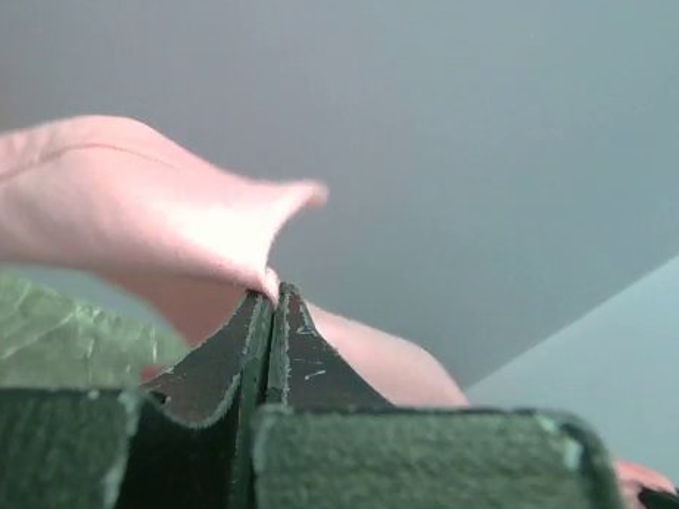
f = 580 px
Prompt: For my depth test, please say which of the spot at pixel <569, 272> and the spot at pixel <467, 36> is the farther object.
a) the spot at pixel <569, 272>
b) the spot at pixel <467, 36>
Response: a

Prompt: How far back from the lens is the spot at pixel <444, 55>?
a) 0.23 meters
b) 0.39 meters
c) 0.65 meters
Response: c

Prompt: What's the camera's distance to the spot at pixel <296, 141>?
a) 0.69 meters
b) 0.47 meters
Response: a

